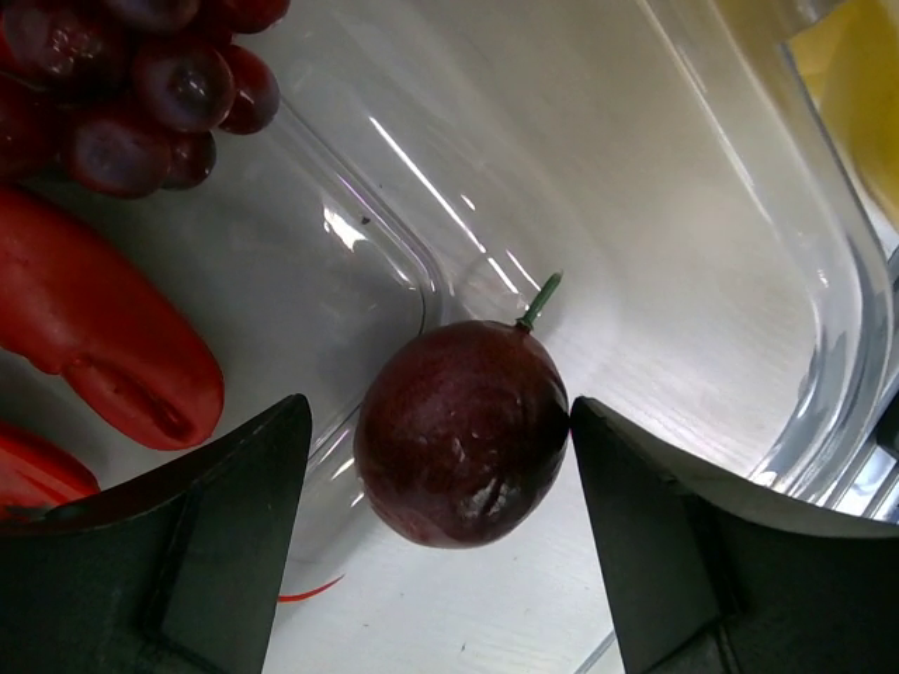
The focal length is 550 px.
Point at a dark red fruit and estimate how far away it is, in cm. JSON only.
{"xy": [461, 434], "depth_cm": 13.1}
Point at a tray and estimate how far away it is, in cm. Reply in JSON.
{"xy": [832, 351], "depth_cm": 24.8}
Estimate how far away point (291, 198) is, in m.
0.160
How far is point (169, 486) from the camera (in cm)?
8.5
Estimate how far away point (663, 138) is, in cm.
19.3
